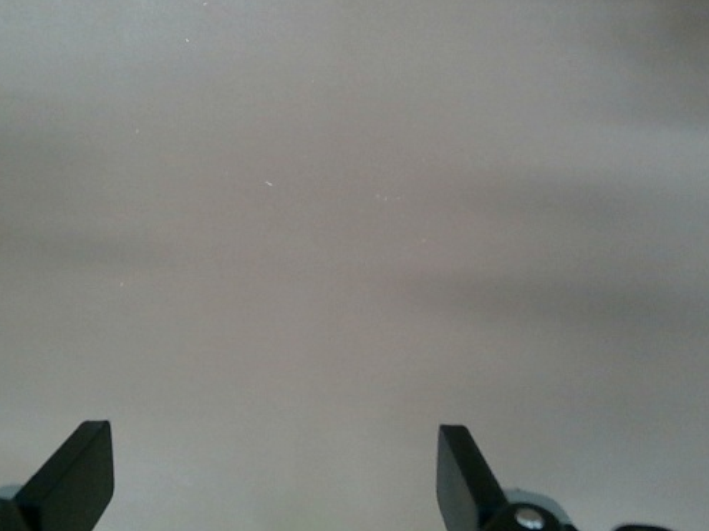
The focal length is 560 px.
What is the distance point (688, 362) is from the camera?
1.850 feet

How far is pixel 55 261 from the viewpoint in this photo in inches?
21.41

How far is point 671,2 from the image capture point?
0.449 metres

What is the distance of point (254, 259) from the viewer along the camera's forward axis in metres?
0.537

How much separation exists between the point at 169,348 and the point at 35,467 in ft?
0.808

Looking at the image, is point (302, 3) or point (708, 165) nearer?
point (302, 3)

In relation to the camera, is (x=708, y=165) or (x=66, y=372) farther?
(x=66, y=372)

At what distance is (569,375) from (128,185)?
47.2cm

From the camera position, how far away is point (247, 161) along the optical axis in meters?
0.503

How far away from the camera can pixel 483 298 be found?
546mm

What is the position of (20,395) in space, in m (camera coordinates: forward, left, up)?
(0.604, 0.376, -0.147)

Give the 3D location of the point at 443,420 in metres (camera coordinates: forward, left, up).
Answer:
(0.597, -0.092, -0.161)

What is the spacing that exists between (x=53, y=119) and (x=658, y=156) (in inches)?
21.51

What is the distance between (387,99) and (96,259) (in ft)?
1.070

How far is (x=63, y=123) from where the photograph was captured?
49.3 centimetres

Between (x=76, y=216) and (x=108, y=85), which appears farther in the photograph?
(x=76, y=216)

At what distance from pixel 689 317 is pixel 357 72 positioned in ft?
1.274

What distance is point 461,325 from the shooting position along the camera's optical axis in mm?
557

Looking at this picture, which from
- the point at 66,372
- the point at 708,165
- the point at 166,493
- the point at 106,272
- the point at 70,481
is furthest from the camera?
the point at 166,493

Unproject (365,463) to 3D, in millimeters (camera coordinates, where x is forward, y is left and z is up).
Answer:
(620, -11, -216)

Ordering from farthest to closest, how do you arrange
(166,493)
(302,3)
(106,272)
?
(166,493)
(106,272)
(302,3)

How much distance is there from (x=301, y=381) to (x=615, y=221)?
0.340m

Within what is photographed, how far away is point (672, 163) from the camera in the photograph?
1.624 ft
